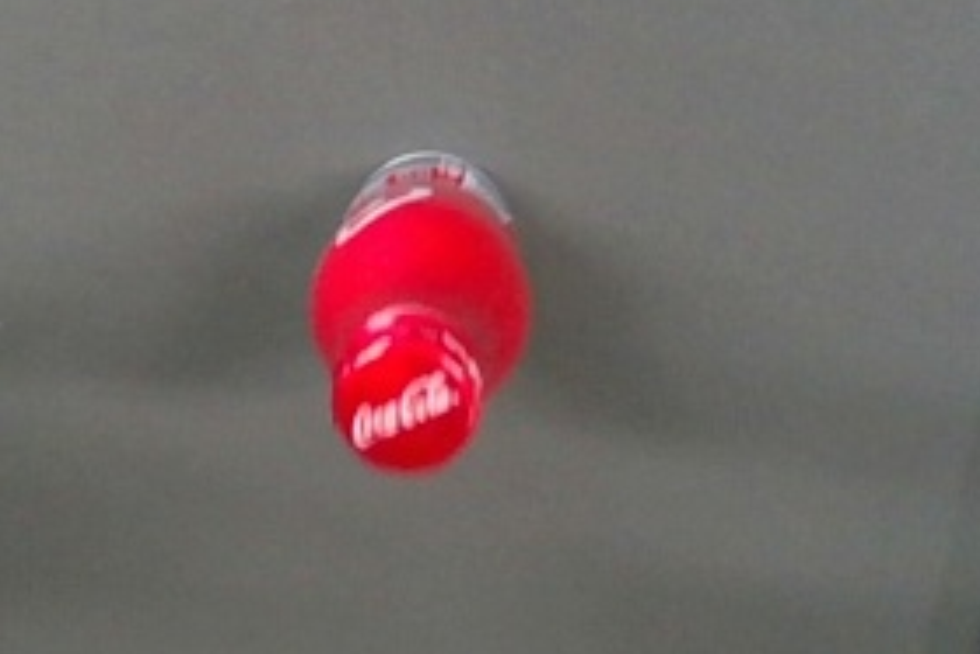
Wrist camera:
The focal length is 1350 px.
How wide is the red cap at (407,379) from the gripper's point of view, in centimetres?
Around 2.8 cm across.
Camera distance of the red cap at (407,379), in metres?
It's about 0.245 m away.
